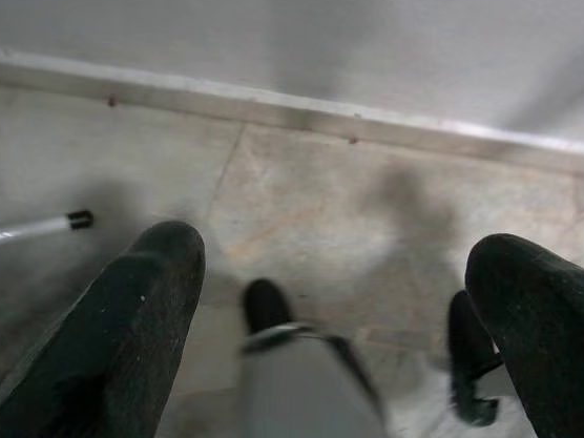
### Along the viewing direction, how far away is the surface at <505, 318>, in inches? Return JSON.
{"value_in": 3.4}

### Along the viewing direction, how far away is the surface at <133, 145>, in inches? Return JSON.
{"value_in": 25.5}

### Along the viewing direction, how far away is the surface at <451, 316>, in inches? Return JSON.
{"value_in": 24.9}

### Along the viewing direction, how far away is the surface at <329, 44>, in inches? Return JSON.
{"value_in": 17.8}

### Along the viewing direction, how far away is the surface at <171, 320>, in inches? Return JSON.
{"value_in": 3.2}

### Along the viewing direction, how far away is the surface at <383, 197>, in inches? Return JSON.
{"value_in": 25.6}

